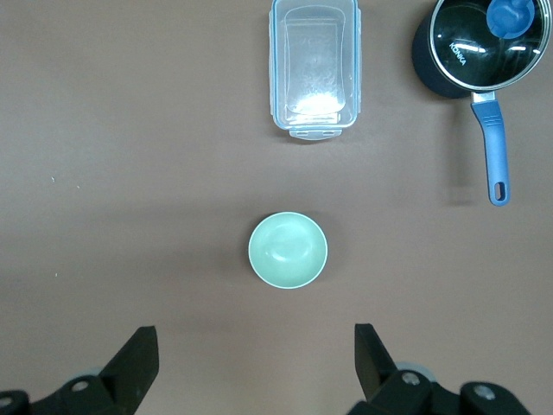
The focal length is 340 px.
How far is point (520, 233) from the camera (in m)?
0.60
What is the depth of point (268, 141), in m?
0.59
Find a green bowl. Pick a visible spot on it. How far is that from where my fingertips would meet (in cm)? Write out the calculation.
Where the fingertips would meet: at (256, 330), depth ~ 16.4 cm
Green bowl: at (289, 248), depth ~ 61.6 cm
Ahead = object depth - fingertip depth = 61.6 - 16.4 = 45.2 cm
Right of the fingertips ~ 3.0 cm
Down from the fingertips ~ 1.3 cm
Distance = sqrt(ahead**2 + right**2 + down**2) = sqrt(45.2**2 + 3.0**2 + 1.3**2) = 45.3 cm
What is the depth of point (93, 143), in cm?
60.4
